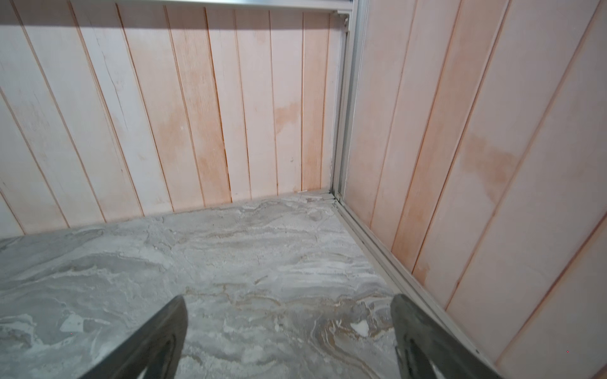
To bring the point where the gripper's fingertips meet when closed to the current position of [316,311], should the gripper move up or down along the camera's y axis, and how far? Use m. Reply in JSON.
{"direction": "down", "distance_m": 0.099}

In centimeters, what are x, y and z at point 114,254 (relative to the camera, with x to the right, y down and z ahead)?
(-30.5, 10.9, 36.5)

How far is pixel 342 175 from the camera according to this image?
500mm

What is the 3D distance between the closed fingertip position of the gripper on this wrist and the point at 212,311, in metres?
0.230

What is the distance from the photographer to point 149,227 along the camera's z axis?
427 millimetres

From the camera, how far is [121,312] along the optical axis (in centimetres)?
27.7

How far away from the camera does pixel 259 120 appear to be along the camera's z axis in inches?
17.77

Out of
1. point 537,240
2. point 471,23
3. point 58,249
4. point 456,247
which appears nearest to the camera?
point 537,240

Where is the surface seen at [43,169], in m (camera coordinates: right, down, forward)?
(-0.473, -0.031, 0.404)

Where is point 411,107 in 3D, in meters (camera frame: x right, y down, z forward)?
(0.172, -0.106, 0.304)

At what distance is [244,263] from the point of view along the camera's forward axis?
0.344m

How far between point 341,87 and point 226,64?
232 mm

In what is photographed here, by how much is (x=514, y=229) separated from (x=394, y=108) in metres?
0.209

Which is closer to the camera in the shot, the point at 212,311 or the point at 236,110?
the point at 212,311

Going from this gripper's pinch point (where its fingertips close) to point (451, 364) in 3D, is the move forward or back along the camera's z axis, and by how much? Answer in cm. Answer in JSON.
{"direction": "back", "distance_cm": 3.4}

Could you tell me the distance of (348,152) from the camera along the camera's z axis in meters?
0.466

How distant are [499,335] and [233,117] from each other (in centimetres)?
49.0

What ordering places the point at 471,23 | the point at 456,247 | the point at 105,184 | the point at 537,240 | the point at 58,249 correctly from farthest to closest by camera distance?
the point at 105,184
the point at 58,249
the point at 456,247
the point at 471,23
the point at 537,240

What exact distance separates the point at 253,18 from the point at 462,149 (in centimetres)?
38.1

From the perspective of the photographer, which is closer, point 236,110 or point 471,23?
point 471,23

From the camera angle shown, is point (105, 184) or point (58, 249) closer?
point (58, 249)

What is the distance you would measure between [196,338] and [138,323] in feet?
0.265

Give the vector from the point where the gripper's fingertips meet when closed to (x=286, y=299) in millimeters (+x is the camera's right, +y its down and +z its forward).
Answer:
(-7, 92, 193)

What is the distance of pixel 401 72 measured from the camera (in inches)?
12.35

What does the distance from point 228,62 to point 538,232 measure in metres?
0.474

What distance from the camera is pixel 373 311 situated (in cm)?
27.3

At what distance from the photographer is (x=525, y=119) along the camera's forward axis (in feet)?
0.615
